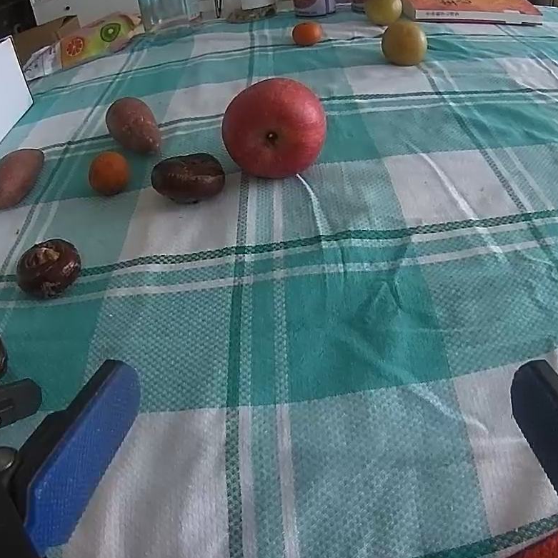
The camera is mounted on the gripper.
**To move the view from the red apple over to the book, should the frame pan left or right?**
Right

**Is it true that the book is closer to the camera than the red apple?**
No

**Suppose a depth sensor read the red apple as exactly as far away as the book, and the reading for the book was accurate. Was the reading for the red apple too high or too low?**
Too high

**If a vertical line is drawn on the image halfway between the red apple and the book, is the red apple to its right or left?**
Left

**Reading the photo as a north-up map, which of the book or the brown fruit near <16, 172> would you reach first when walking in from its southern edge?**
The brown fruit

